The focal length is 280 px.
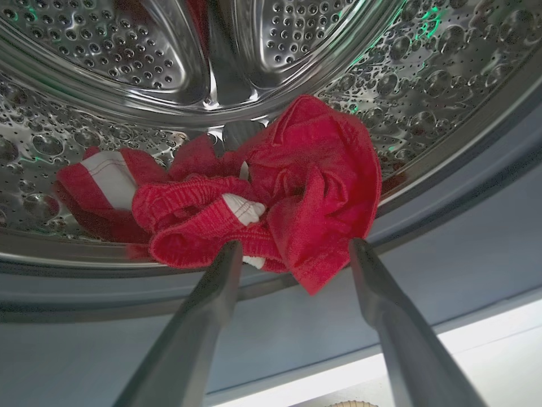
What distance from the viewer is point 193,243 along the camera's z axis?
0.135m

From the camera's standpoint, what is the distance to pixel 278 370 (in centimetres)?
13.6

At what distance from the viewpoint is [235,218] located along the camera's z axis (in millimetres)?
128

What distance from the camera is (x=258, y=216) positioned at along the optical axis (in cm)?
13.0
